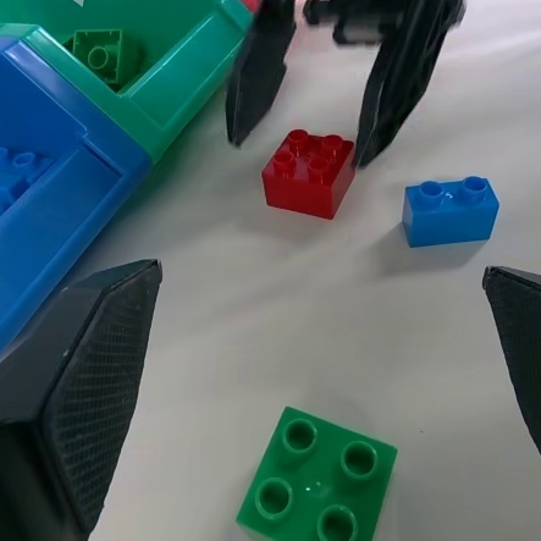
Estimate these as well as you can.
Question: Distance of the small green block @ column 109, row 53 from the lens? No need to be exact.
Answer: 11 inches

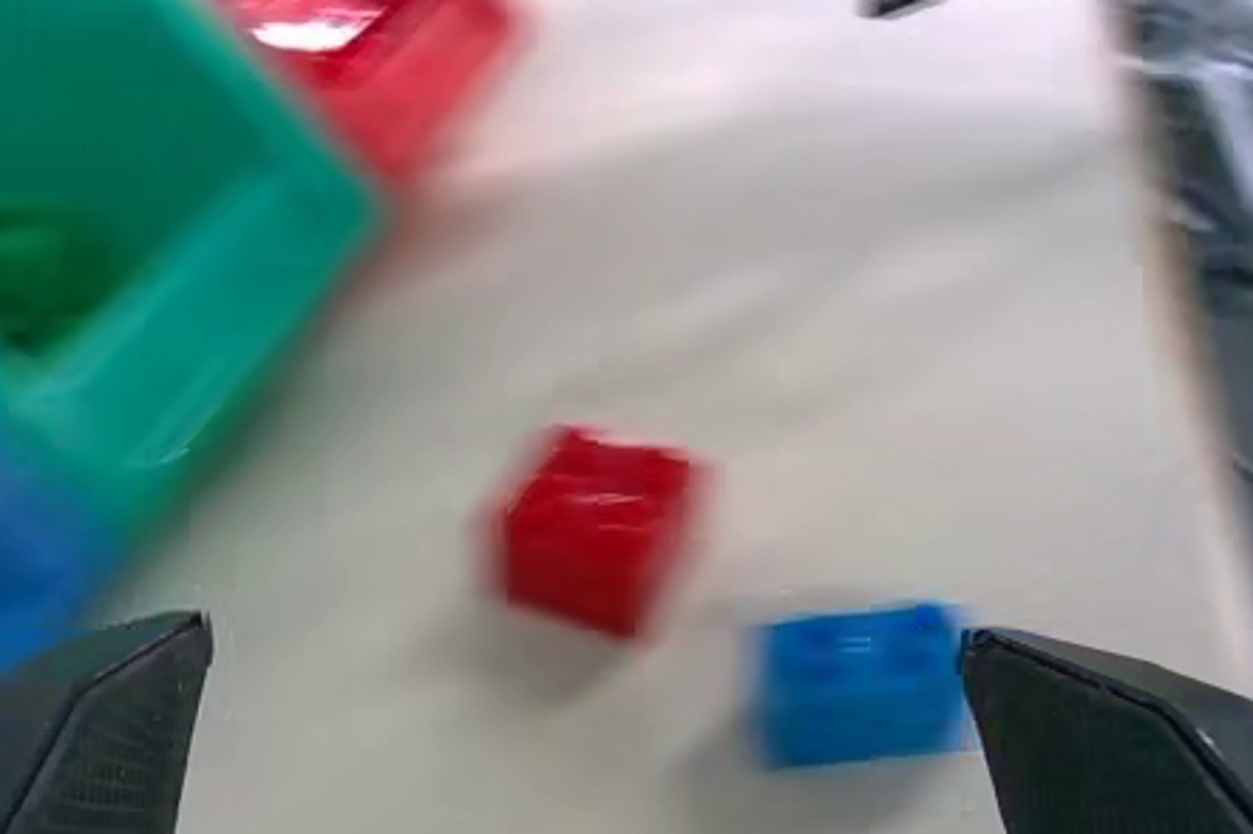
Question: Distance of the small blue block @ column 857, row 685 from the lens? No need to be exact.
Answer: 7 inches

